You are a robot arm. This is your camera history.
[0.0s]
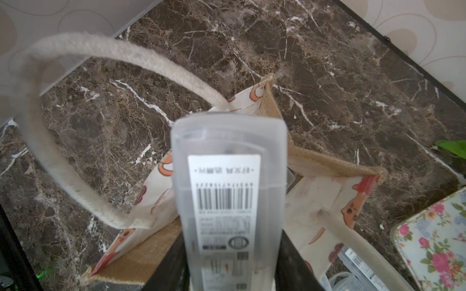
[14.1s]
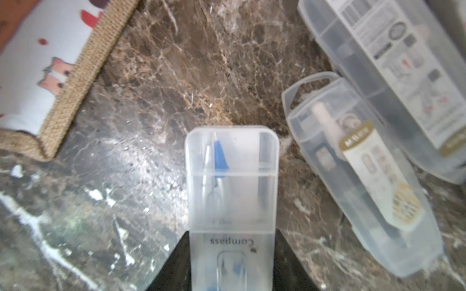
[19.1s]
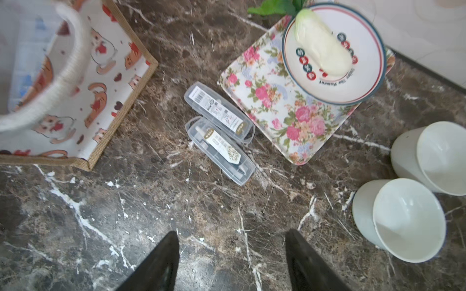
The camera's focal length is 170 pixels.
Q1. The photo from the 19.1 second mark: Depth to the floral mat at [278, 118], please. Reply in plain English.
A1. Looks like 31.0 cm.

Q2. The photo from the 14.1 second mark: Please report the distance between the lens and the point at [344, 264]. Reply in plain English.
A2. That's 13.1 cm.

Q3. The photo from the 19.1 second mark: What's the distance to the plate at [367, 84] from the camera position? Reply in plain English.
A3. It's about 30.8 cm away.

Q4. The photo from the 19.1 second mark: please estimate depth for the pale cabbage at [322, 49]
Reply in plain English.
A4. It's roughly 28.7 cm from the lens.

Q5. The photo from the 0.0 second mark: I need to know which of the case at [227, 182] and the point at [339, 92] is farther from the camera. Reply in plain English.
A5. The more distant is the point at [339, 92].

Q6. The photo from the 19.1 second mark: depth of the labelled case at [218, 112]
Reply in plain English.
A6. 28.9 cm, roughly.

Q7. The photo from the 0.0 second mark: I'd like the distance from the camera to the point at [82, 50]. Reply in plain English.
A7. 8.5 cm, roughly.

